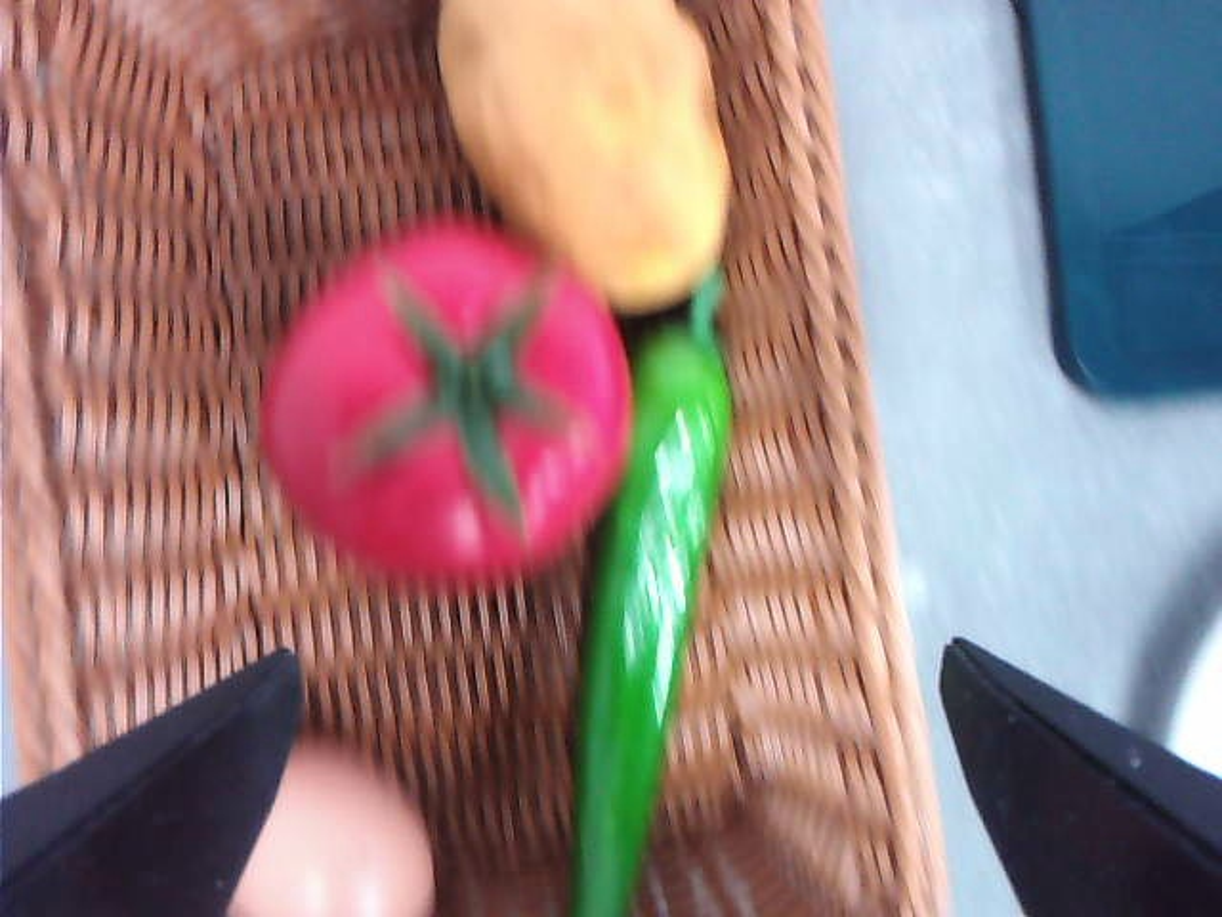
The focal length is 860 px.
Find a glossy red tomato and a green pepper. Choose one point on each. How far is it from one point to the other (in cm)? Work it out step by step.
Glossy red tomato: pixel (449, 396), depth ≈ 18.1 cm
Green pepper: pixel (650, 574), depth ≈ 22.5 cm
Gap in the image plane ≈ 6.1 cm
Depth gap = 22.5 − 18.1 = 4.4 cm
Straight-line distance = √(gap in the image plane² + depth gap²) = √(6.1² + 4.4²) = 7.5 cm
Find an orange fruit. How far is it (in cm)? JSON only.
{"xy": [583, 136], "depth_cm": 19.8}
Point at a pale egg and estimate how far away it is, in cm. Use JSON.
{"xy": [335, 841], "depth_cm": 20.6}
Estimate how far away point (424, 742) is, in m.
0.245
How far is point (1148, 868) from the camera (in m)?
0.081
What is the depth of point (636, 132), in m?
0.201
